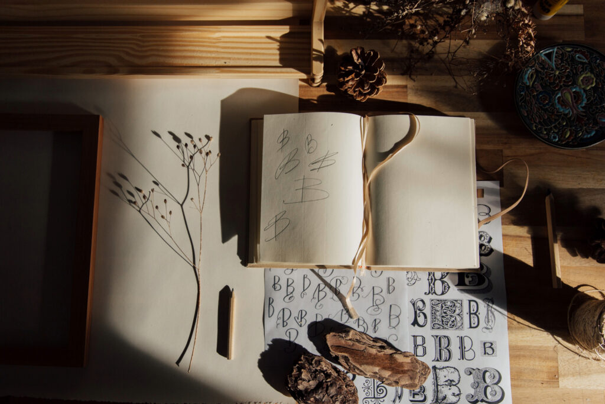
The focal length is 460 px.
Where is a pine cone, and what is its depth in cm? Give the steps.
Position in the image: (361, 74)
Edges: (357, 100), (364, 50)
Size in the image = sqrt((364 - 357)^2 + (100 - 50)^2) = 50 px
Actual size ≈ 6.8 cm
Distance = focal length * actual size / size in the image = 460 * 6.8 / 50 = 62.6 cm
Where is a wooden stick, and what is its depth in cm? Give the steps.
Position in the image: (552, 241)
Edges: (549, 191), (557, 287)
Size in the image = sqrt((557 - 549)^2 + (287 - 191)^2) = 96 px
Actual size ≈ 13.6 cm
Distance = focal length * actual size / size in the image = 460 * 13.6 / 96 = 65.2 cm
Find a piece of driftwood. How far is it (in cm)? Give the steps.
Position in the image: (376, 359)
Edges: (325, 338), (426, 379)
Size in the image = sqrt((426 - 325)^2 + (379 - 338)^2) = 109 px
Actual size ≈ 14.7 cm
Distance = focal length * actual size / size in the image = 460 * 14.7 / 109 = 62.0 cm
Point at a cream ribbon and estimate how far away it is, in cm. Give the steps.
Position in the image: (367, 197)
Edges: (348, 313), (408, 114)
Size in the image = sqrt((408 - 348)^2 + (313 - 114)^2) = 208 px
Actual size ≈ 27.2 cm
Distance = focal length * actual size / size in the image = 460 * 27.2 / 208 = 60.2 cm
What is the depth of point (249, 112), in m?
0.667
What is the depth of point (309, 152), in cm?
59.9
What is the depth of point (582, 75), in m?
0.660
